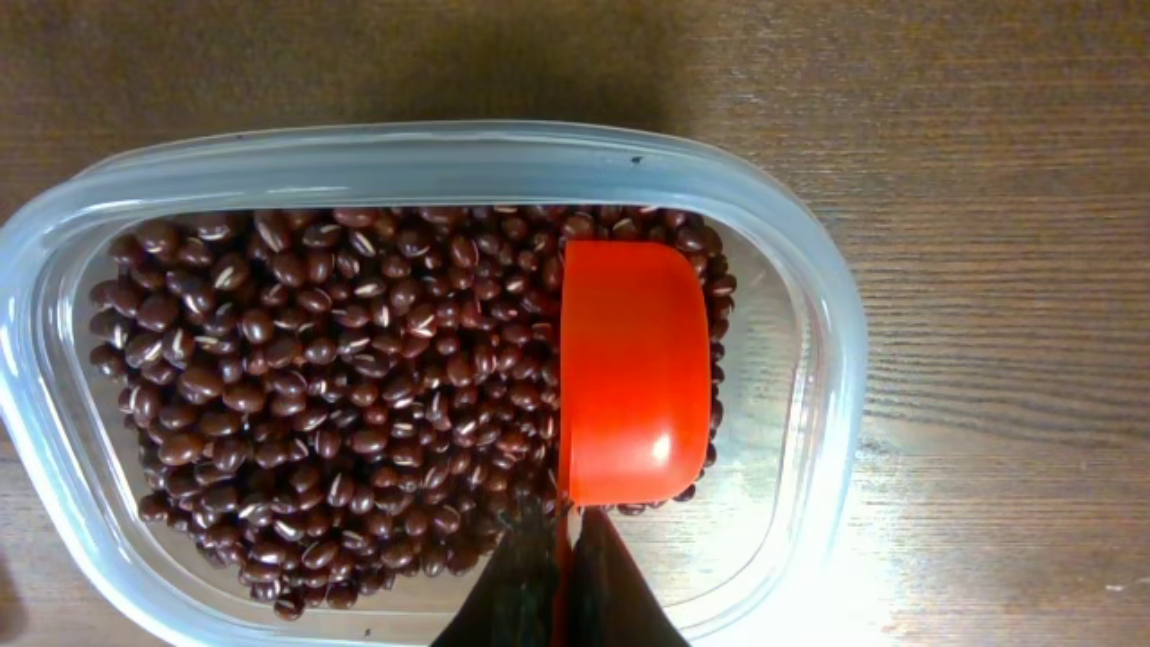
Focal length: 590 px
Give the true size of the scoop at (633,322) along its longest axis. Along its longest axis, the scoop at (633,322) measures 2.0in.
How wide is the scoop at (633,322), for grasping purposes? The scoop at (633,322) has a width of 1.1in.
